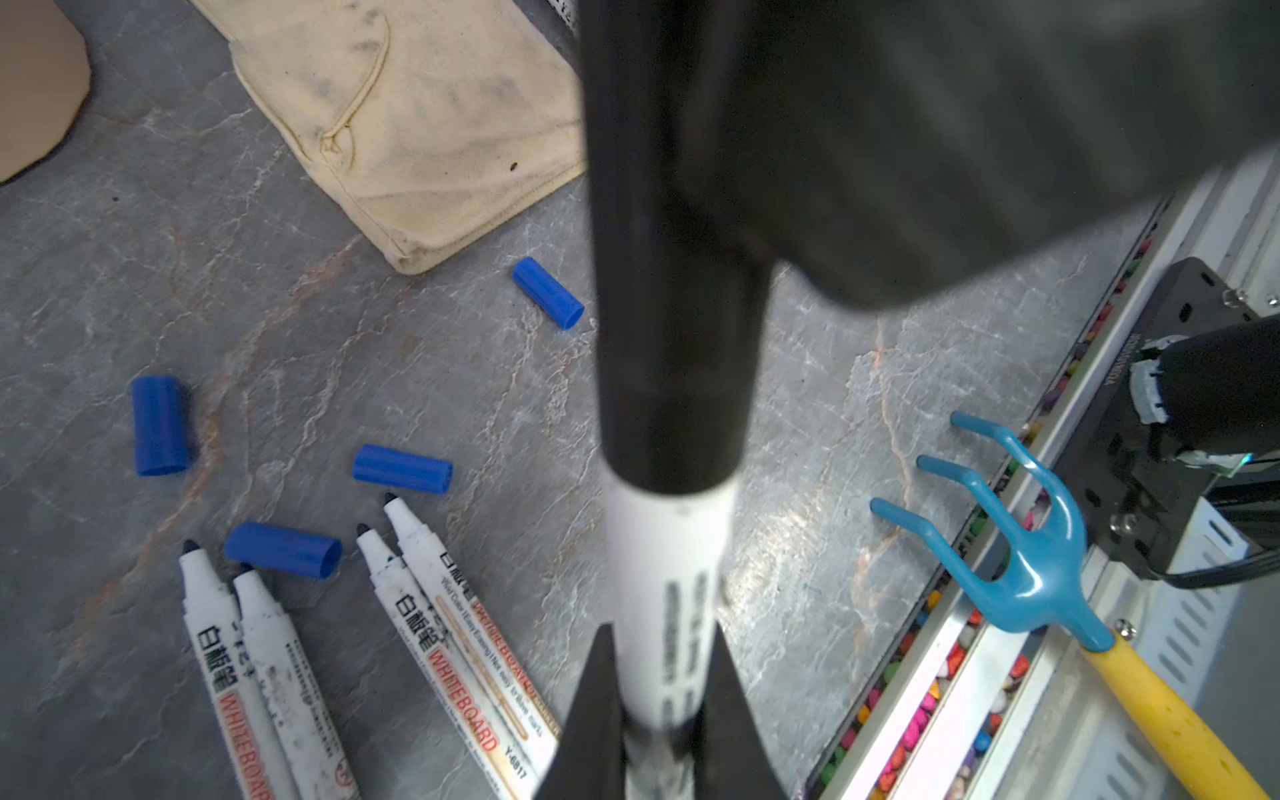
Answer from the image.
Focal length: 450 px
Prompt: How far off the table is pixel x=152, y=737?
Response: 0.0 centimetres

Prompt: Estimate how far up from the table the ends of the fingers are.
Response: 10.4 centimetres

